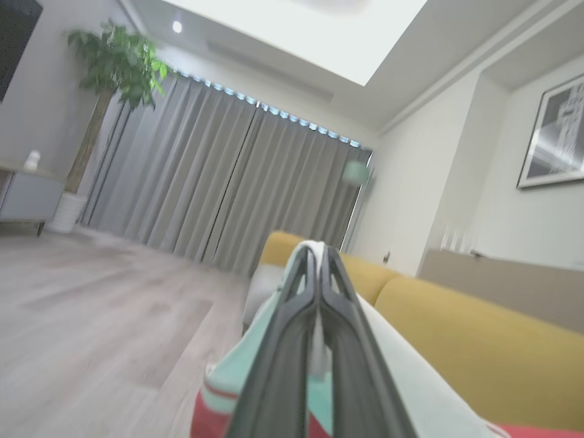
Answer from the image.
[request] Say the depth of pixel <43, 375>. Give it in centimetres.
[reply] 93.5 cm
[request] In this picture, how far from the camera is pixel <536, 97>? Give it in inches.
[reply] 67.8 in
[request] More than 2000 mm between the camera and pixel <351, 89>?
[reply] yes
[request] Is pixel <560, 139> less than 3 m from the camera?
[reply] yes
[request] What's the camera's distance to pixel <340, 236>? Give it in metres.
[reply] 3.767 m
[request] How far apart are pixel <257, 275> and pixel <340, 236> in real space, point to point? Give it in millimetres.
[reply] 1743 mm
